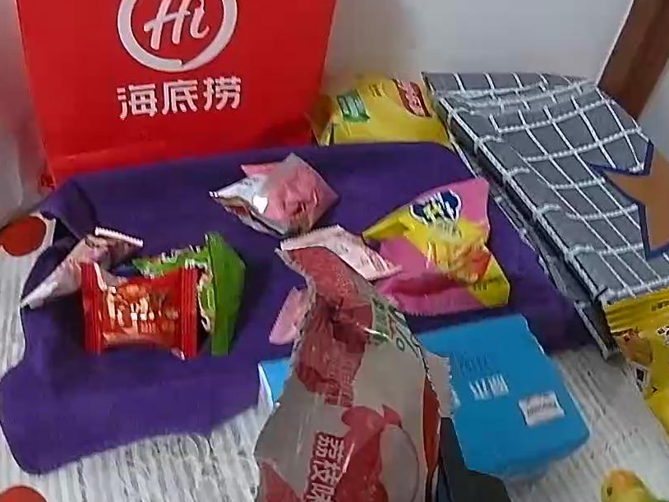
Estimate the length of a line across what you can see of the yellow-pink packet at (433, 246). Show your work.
True span ~ 8.4 cm
Edges: (421, 195), (449, 314)
Span in the image = sqrt((449 - 421)**2 + (314 - 195)**2) = 122 px
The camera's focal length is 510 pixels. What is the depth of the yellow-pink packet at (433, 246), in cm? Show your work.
Distance = focal length * true span / span in the image = 510 * 8.4 / 122 = 35.1 cm
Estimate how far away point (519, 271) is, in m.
0.352
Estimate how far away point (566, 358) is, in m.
0.347
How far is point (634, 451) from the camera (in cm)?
30.3
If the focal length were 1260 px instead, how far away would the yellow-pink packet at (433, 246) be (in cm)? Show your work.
Distance = focal length * true span / span in the image = 1260 * 8.4 / 122 = 86.8 cm
